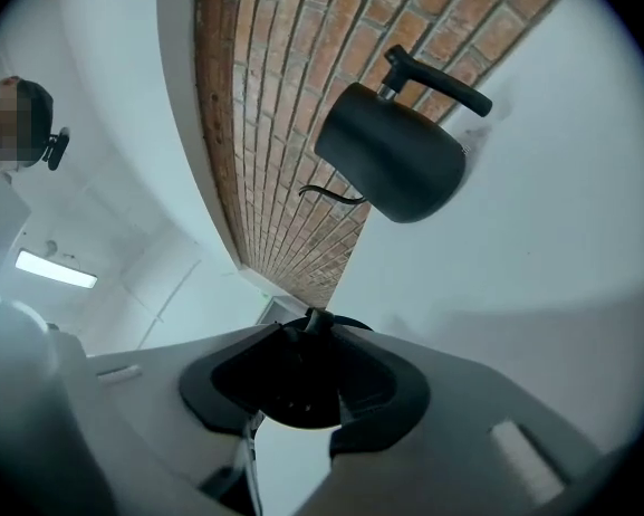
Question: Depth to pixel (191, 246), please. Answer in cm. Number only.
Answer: 242.0

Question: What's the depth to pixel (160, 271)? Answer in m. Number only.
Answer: 2.140

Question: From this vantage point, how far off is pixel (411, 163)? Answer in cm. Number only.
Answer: 13.9

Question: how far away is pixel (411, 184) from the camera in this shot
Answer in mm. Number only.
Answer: 150

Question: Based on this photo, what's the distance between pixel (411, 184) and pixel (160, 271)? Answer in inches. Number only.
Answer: 136.8

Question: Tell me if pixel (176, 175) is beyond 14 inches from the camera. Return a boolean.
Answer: true

